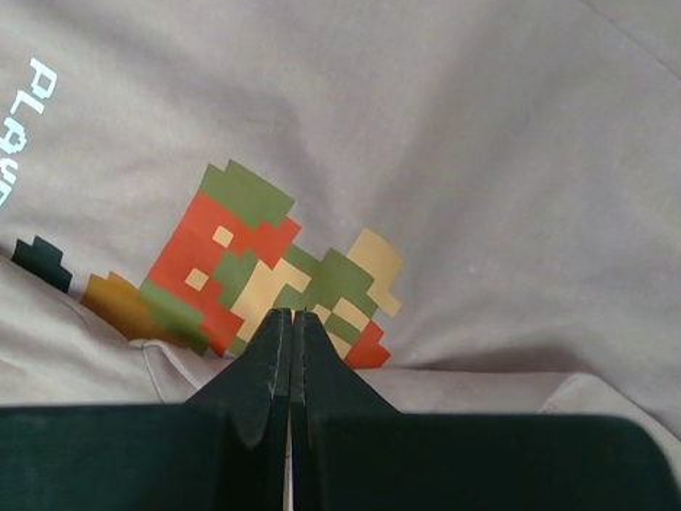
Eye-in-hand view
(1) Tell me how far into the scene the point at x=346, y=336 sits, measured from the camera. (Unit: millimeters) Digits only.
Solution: 217
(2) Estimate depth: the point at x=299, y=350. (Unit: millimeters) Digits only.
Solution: 113
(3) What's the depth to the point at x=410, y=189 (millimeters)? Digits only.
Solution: 203
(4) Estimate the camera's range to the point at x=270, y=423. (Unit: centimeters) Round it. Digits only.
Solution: 8
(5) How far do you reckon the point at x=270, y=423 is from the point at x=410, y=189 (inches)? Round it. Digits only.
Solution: 5
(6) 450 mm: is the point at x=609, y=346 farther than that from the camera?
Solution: no
